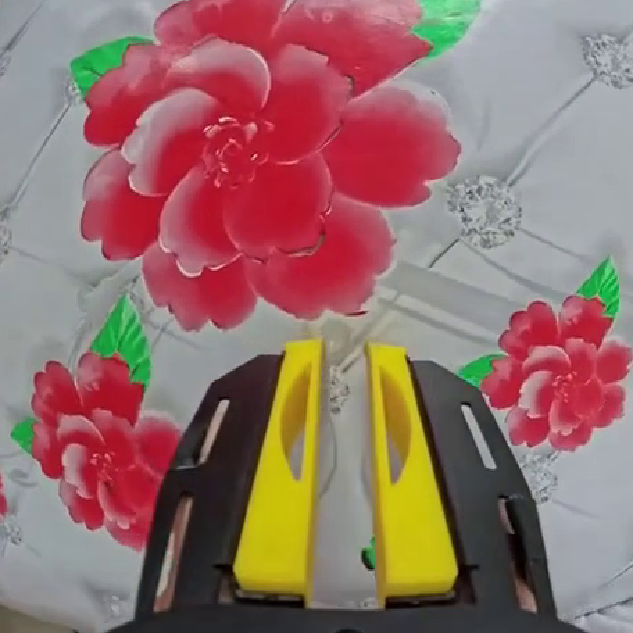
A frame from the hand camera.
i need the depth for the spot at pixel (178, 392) approx. 29.1 cm
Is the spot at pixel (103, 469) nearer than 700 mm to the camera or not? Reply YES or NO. YES
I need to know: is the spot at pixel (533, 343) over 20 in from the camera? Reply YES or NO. NO
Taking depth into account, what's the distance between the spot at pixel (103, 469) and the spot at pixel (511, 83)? approx. 45.4 cm
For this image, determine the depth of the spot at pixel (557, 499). approx. 25.7 cm
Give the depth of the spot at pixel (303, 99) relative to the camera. approx. 24.9 cm
